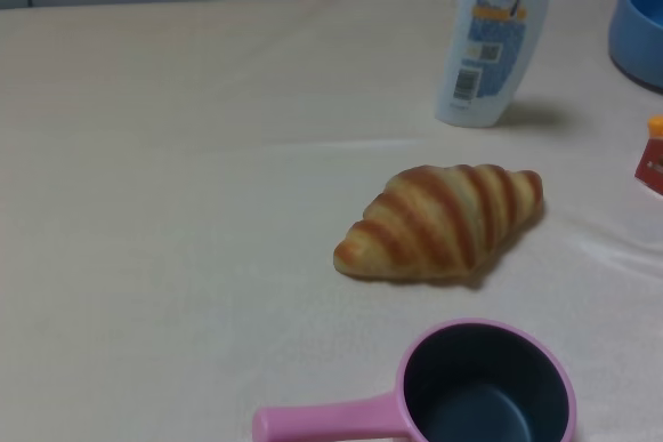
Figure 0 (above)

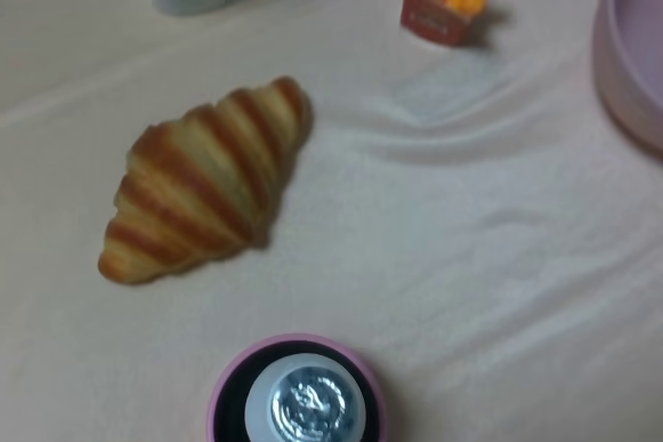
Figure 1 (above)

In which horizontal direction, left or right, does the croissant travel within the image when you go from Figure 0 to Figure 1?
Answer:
left
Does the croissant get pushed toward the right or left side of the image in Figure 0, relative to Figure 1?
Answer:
right
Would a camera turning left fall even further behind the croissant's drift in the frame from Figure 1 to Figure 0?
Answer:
yes
